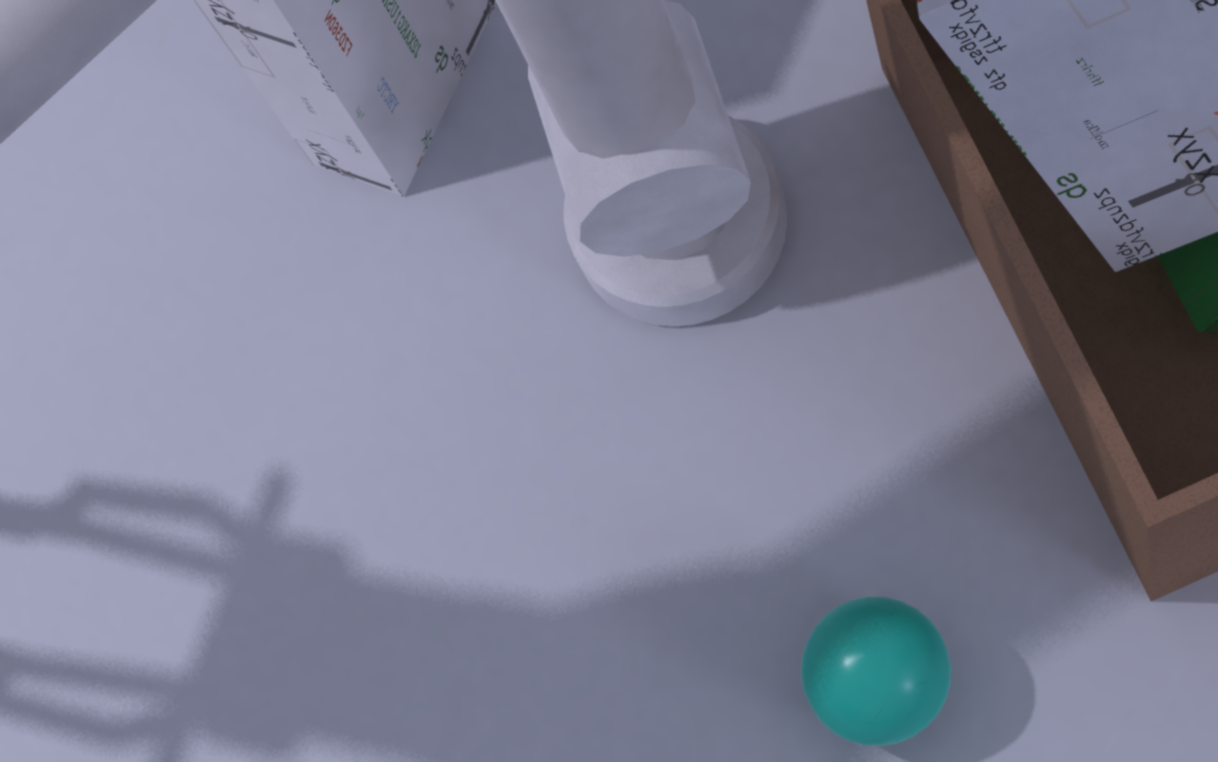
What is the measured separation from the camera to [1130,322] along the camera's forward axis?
1.301 m

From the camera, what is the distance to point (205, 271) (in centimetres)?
140.8

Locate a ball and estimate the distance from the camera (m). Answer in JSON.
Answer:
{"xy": [875, 671], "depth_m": 1.205}

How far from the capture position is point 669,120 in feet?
3.937

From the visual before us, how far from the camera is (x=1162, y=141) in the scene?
3.801ft

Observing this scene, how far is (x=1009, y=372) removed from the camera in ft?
4.290

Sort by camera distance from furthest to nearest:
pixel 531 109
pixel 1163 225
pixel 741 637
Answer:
1. pixel 531 109
2. pixel 741 637
3. pixel 1163 225

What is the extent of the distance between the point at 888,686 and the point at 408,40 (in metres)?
0.394

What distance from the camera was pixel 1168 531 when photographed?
1.164 metres

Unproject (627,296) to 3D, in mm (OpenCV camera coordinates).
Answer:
(9, -40, 1323)

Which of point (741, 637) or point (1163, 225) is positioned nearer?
point (1163, 225)

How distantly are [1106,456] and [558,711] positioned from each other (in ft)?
0.951

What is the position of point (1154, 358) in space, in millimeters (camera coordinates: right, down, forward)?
(255, -10, 1293)

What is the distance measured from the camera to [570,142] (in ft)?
4.031

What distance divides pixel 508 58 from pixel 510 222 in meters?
0.091

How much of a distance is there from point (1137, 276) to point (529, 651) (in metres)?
0.338

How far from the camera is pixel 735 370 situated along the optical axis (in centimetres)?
133.5

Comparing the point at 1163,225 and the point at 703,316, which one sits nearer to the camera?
the point at 1163,225
